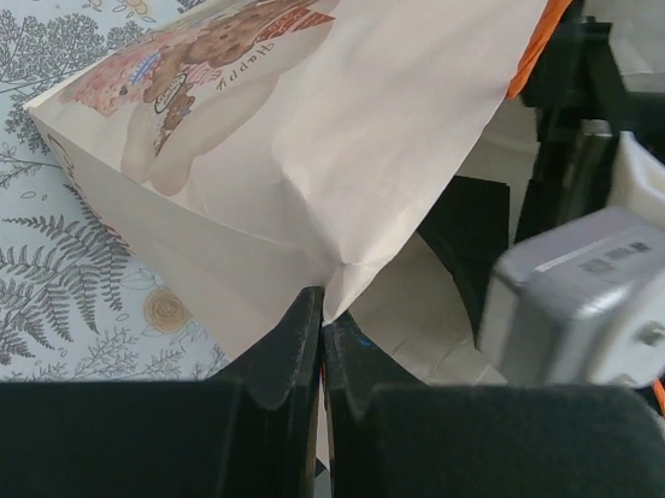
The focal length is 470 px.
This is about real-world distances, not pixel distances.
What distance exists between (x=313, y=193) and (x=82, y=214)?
26.6 cm

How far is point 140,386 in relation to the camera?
1.30 inches

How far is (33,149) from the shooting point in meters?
0.307

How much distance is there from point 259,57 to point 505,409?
15.7 centimetres

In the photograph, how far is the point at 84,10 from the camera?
30.8cm

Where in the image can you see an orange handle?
(549, 10)

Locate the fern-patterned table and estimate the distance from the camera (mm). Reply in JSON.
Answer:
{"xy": [10, 250], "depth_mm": 310}

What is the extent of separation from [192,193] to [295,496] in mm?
111

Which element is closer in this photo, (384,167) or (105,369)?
(384,167)

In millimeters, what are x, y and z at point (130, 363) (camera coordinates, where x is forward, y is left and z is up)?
(367, 158, -90)

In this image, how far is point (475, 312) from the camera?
0.202 meters

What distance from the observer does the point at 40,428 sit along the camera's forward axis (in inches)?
1.21

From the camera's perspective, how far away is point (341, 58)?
0.145m

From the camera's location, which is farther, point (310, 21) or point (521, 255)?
point (310, 21)

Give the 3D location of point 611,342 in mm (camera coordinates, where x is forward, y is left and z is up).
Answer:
(104, -61, -20)

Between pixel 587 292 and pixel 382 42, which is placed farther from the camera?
pixel 382 42

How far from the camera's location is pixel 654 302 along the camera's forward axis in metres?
0.104

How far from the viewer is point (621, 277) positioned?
0.107m
